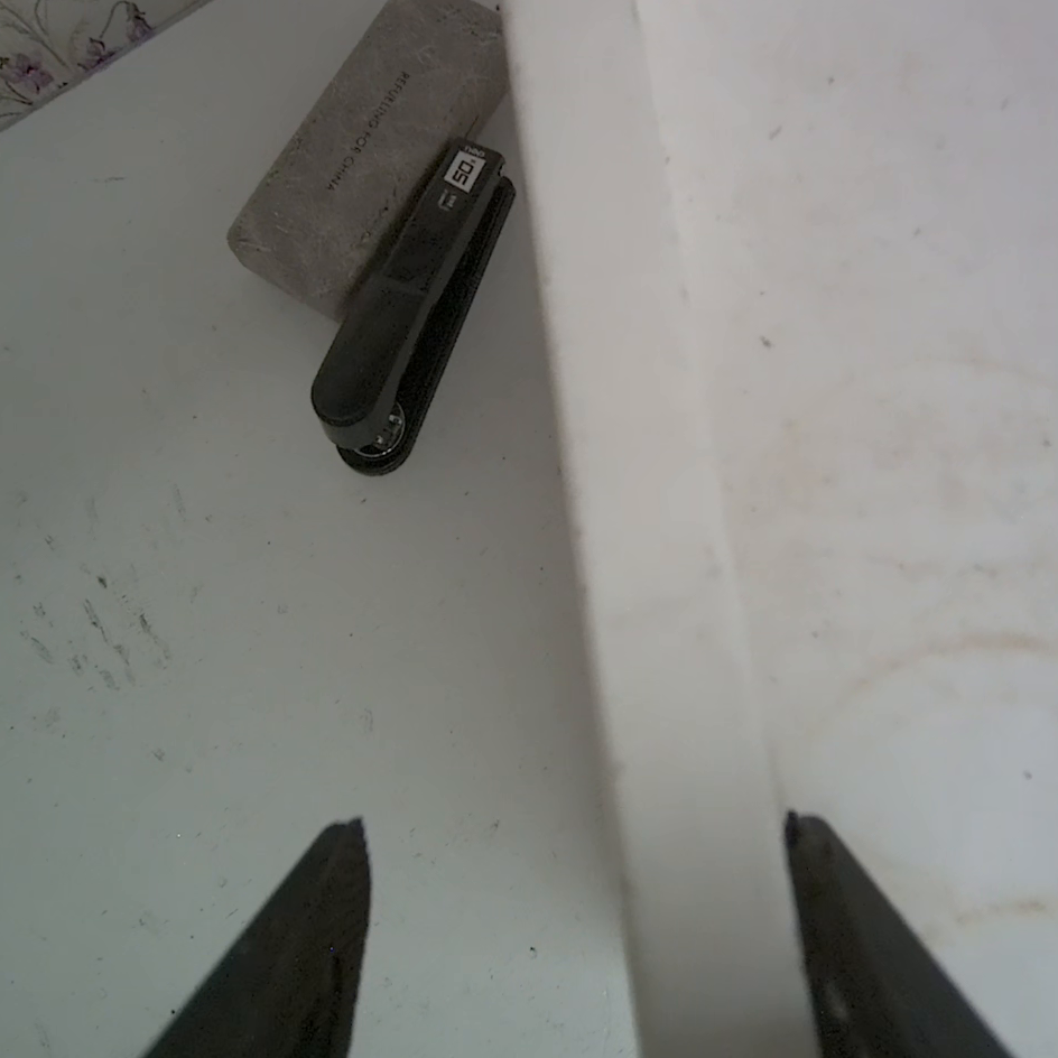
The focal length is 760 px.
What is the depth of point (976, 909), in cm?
9.2
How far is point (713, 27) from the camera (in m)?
0.12
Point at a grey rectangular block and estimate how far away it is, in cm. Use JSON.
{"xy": [420, 82], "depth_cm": 36.1}
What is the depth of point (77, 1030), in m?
0.31
